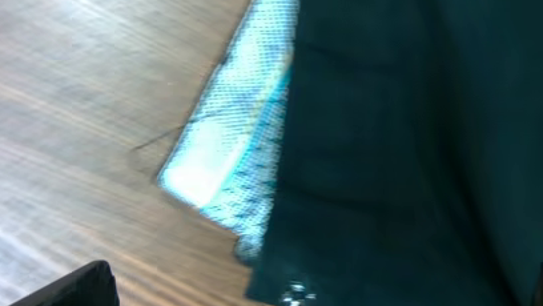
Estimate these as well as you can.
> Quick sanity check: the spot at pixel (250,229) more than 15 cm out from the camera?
Yes
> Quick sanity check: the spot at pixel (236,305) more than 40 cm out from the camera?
No
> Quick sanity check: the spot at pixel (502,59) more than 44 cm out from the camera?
No
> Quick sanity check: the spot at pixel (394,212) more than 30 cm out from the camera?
No
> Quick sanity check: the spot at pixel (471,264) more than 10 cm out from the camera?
Yes
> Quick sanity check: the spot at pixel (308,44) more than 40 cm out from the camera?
No
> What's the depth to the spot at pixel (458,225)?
Maybe 20.8 cm.
